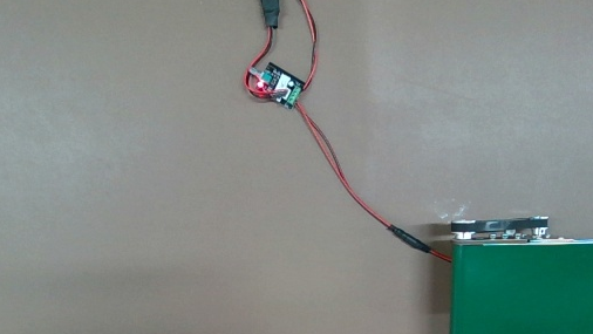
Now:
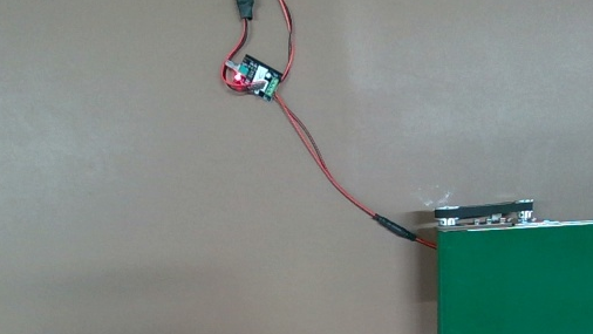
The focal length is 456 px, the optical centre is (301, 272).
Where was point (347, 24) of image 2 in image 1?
[370, 36]
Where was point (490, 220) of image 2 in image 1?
[505, 236]
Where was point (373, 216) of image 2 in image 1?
[388, 226]
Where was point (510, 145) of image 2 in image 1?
[526, 162]
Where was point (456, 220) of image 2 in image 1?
[472, 234]
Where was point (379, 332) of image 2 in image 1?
out of view
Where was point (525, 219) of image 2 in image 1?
[540, 236]
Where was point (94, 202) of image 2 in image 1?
[111, 202]
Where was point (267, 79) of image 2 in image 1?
[290, 87]
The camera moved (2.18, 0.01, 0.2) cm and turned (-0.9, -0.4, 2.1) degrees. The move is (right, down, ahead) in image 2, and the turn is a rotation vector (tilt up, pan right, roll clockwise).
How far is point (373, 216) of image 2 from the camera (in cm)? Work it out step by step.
Match in image 1: (388, 226)
Lens distortion: small
Corrected for the turn = (388, 226) rotated by (0.9, 0.4, -2.1) degrees = (390, 215)
Disparity in x = 390 - 373 = 17 px
Pixels from centre = 390 - 301 = 89 px
Depth = (focal length * move right - pixels from centre * move ahead) / disparity = (456 * 2.18 - 89 * 0.2) / 17 = (994.08 - 17.8) / 17 = 976.28 / 17 = 57.4 cm
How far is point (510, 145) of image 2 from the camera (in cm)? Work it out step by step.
Match in image 1: (526, 162)
Lens distortion: small
Corrected for the turn = (526, 162) rotated by (0.9, 0.4, -2.1) degrees = (527, 146)
Disparity in x = 527 - 510 = 17 px
Pixels from centre = 527 - 301 = 226 px
Depth = (focal length * move right - pixels from centre * move ahead) / disparity = (456 * 2.18 - 226 * 0.2) / 17 = (994.08 - 45.2) / 17 = 948.88 / 17 = 55.8 cm
